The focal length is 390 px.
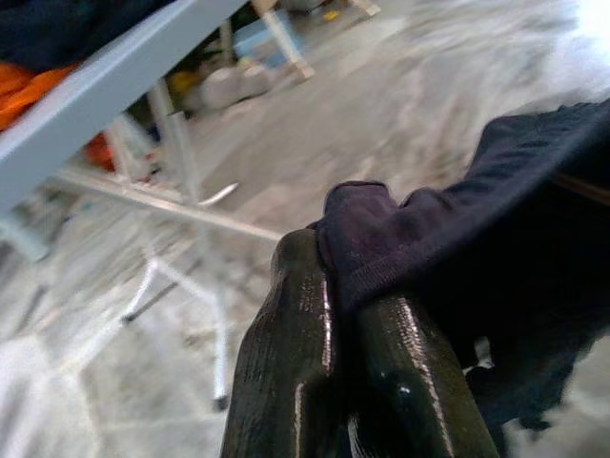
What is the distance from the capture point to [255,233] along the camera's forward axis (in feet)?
2.878

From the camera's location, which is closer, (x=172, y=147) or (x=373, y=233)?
(x=373, y=233)

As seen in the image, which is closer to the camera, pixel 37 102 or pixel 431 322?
pixel 431 322

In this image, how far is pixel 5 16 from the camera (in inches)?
16.81

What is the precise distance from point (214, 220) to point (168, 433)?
541mm

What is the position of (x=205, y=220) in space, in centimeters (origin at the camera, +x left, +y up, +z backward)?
(20.7, 1.7, -76.6)

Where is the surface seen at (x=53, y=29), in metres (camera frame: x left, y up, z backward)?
(0.304, 0.237, -0.456)

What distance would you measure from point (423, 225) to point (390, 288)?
0.020 meters

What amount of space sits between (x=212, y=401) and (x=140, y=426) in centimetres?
20.9

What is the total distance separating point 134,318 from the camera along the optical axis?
1179mm

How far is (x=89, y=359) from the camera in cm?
115.2

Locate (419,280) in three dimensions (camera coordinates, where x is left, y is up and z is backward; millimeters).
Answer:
(-19, -9, -68)

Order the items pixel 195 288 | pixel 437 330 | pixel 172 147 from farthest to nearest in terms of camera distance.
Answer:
pixel 195 288 → pixel 172 147 → pixel 437 330

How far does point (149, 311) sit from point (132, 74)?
2.873 feet

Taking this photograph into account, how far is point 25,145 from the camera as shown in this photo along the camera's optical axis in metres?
0.408

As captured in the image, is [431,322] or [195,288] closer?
[431,322]

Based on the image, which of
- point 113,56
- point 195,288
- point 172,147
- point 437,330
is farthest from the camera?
point 195,288

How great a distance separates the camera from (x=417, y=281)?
0.068m

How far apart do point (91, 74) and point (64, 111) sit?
60 millimetres

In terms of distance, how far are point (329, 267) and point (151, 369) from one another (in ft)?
3.688

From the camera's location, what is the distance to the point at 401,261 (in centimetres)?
6.9

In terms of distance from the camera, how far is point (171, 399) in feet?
3.168

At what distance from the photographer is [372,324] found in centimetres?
6.2
